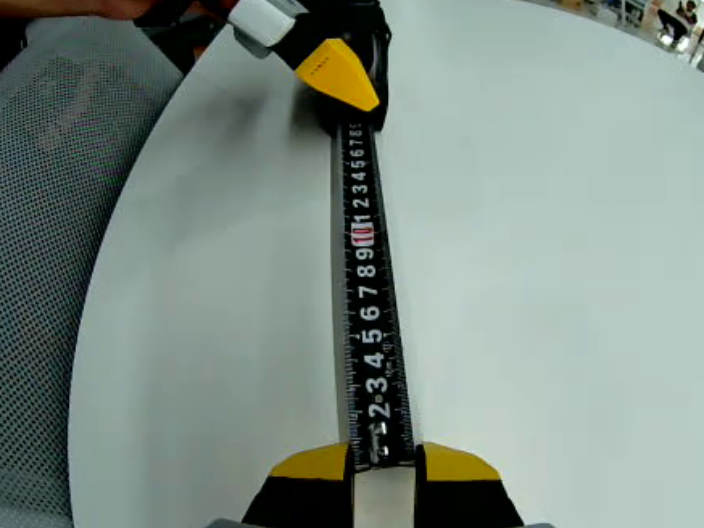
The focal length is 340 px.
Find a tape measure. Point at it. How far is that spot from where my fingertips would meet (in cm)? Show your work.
Where the fingertips would meet: pixel (396, 433), depth ≈ 12.5 cm
Tape measure: pixel (372, 350), depth ≈ 12.6 cm
Ahead = object depth - fingertip depth = 12.6 - 12.5 = 0.1 cm
Right of the fingertips ≈ -0.9 cm
Down from the fingertips ≈ -3.4 cm
Straight-line distance = √(ahead² + right² + down²) = √(0.1² + (-0.9)² + (-3.4)²) = 3.5 cm
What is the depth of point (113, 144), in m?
0.213
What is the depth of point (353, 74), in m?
0.170
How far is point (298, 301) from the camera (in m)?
0.159
